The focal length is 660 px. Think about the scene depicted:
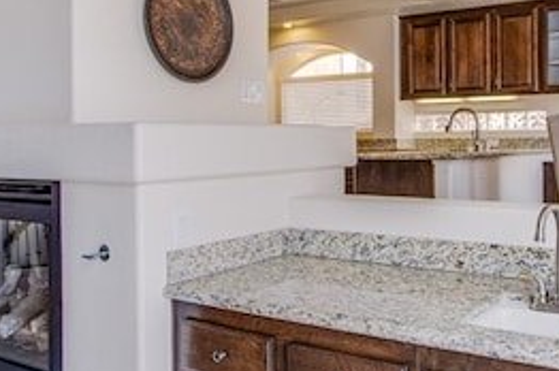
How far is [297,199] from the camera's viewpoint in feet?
8.68

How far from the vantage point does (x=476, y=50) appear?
6.15m

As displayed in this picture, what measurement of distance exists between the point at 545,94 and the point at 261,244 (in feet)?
14.7

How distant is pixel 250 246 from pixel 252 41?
0.99m

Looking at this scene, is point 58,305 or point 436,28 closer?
point 58,305

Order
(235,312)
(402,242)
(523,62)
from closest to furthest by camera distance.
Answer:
(235,312)
(402,242)
(523,62)

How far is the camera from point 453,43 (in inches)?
247

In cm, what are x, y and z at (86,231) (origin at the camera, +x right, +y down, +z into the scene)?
(-60, 14, 218)

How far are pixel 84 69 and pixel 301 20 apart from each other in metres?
5.23

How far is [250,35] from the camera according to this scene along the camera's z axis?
2.92 meters

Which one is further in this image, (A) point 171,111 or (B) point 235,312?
(A) point 171,111

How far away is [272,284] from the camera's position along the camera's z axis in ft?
6.97

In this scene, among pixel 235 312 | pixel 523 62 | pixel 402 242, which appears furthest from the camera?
pixel 523 62

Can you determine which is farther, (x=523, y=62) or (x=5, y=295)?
(x=523, y=62)

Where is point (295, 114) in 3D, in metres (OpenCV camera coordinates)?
(0.22, -0.89, 8.07)

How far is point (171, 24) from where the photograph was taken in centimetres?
254

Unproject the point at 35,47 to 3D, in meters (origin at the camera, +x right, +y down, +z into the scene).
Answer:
(-0.84, -0.49, 2.37)

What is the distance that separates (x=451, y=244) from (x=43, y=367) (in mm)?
1459

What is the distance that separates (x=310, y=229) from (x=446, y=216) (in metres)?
0.58

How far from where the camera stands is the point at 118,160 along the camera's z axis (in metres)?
2.03

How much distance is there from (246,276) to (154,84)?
31.9 inches

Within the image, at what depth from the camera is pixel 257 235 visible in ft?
8.17

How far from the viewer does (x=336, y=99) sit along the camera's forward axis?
25.1 feet
